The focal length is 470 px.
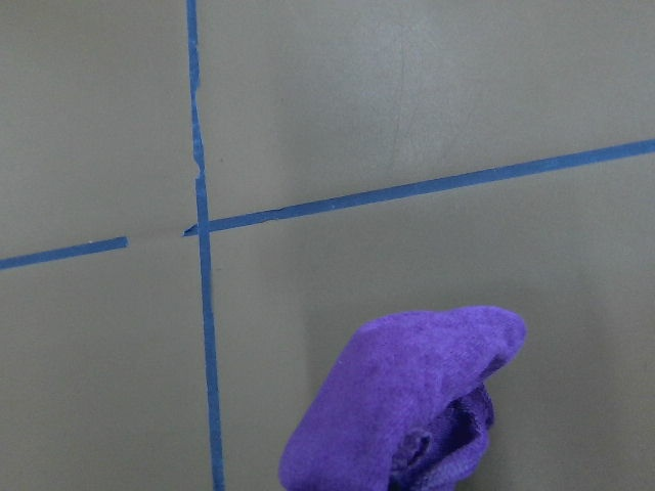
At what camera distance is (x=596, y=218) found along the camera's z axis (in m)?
0.344

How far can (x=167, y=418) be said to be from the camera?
379 mm

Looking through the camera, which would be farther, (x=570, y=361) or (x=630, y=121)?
(x=630, y=121)

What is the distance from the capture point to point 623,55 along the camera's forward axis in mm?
362

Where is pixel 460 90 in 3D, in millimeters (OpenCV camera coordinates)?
(106, -124, 383)

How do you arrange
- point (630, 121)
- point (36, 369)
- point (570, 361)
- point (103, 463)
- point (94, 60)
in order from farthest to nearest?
1. point (94, 60)
2. point (36, 369)
3. point (103, 463)
4. point (630, 121)
5. point (570, 361)

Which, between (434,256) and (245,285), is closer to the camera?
(434,256)

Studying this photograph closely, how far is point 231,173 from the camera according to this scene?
0.409 meters

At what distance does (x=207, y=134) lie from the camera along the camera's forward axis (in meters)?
0.421

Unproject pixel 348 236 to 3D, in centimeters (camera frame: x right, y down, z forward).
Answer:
(1.6, -0.6, 37.8)

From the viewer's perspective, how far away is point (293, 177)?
397 millimetres

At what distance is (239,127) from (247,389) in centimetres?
22.2

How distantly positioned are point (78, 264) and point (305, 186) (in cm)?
21.7

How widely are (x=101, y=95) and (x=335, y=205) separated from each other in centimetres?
25.7

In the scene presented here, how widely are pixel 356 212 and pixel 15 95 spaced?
0.371 m

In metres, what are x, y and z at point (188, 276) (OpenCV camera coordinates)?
(-0.118, 0.028, 0.398)

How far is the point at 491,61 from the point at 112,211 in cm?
35.0

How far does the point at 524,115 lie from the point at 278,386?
0.284 m

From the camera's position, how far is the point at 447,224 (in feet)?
1.195

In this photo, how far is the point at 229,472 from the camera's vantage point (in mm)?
361

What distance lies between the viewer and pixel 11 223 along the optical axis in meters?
0.445

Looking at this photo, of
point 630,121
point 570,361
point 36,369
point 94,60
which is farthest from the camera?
point 94,60
